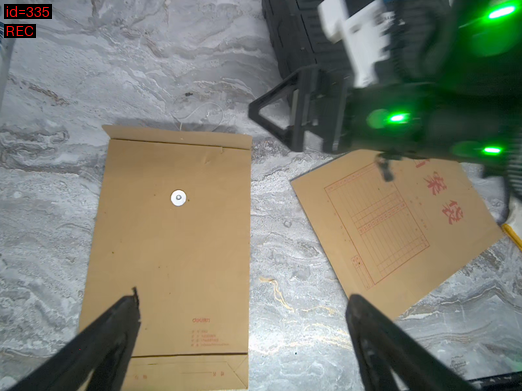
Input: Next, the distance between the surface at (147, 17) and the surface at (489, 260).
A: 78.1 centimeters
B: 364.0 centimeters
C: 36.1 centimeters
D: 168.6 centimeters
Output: A
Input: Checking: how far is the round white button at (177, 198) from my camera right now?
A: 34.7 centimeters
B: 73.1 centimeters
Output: A
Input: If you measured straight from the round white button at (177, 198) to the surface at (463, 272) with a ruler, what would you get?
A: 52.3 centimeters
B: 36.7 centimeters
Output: A
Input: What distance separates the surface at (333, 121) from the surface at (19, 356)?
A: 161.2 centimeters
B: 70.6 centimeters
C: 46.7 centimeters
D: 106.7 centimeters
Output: C
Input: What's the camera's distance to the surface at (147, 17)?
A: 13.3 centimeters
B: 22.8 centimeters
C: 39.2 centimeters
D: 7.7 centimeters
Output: C
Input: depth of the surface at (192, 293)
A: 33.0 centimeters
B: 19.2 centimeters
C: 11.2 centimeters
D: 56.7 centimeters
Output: A
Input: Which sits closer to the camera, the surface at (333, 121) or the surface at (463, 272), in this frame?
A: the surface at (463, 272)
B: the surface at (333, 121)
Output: B
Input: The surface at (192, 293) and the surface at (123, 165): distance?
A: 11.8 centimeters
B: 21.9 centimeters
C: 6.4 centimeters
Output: B
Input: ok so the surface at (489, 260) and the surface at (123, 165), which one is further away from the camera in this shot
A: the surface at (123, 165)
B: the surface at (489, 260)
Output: B
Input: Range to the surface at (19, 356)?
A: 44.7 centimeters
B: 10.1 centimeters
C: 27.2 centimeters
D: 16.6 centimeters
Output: C
